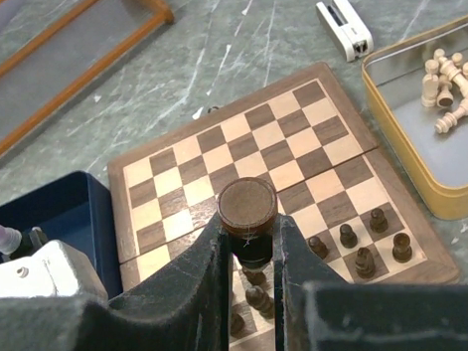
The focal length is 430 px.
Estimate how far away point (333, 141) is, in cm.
44.8
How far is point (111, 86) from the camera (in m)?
0.634
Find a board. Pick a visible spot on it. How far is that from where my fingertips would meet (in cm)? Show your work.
Where the fingertips would meet: pixel (258, 224), depth ≈ 14.9 cm
Board: pixel (289, 136), depth ≈ 46.6 cm
Forward = object depth - fingertip depth = 46.6 - 14.9 = 31.7 cm
Right of the fingertips ≈ 2.1 cm
Down from the fingertips ≈ -5.5 cm
Distance = √(forward² + right² + down²) = √(31.7² + 2.1² + (-5.5)²) = 32.2 cm
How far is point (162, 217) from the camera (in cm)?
45.4
